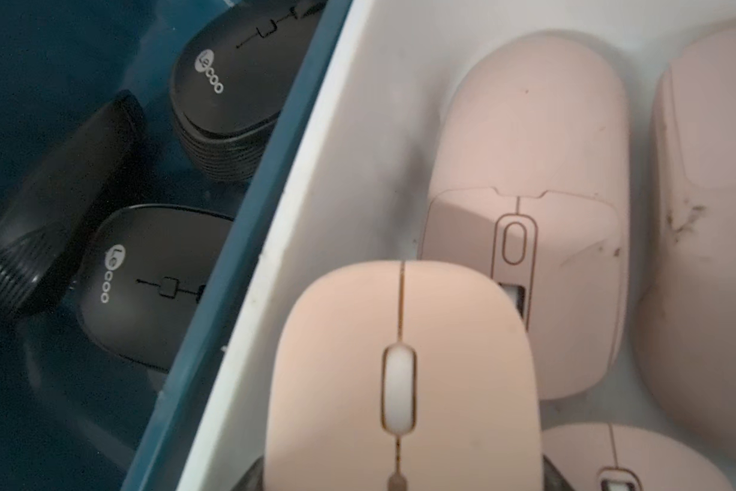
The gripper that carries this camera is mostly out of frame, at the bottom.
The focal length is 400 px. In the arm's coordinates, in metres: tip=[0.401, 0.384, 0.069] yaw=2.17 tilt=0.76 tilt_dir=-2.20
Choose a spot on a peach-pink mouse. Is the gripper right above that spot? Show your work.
Peach-pink mouse: at (400, 392)
Where the gripper would land: (404, 480)
Offset right in the image ≈ 0.006 m
Offset up in the image ≈ 0.020 m
Image right, in the arm's axes = (cos(yaw), sin(yaw)) = (cos(2.17), sin(2.17)) = (-0.564, 0.826)
Image up, in the arm's axes = (-sin(yaw), cos(yaw)) = (-0.826, -0.564)
Move = offset right · image right + offset up · image up = 0.006 · (-0.564, 0.826) + 0.020 · (-0.826, -0.564) = (-0.020, -0.006) m
Target = tip + move = (0.401, 0.384) + (-0.020, -0.006) = (0.381, 0.378) m
Length of the move = √((-0.020)² + (-0.006)²) = 0.021 m
Lined up (within 0.02 m)? 0.021 ≥ 0.02, so no
